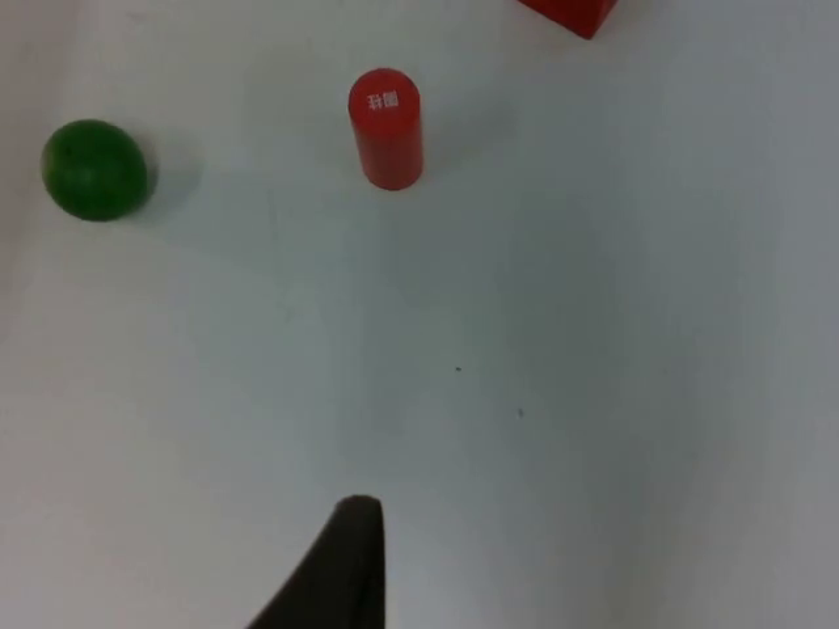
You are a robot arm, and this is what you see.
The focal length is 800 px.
Which direction, left or right, in the image should the green ball at 95,171 be carried to place it onto the red cylinder at 386,112?
Answer:
right
To make the green ball at 95,171 bump the red cylinder at 386,112 by a sideways shove, should the shove go leftward or rightward, as the camera sees it?
Answer:
rightward
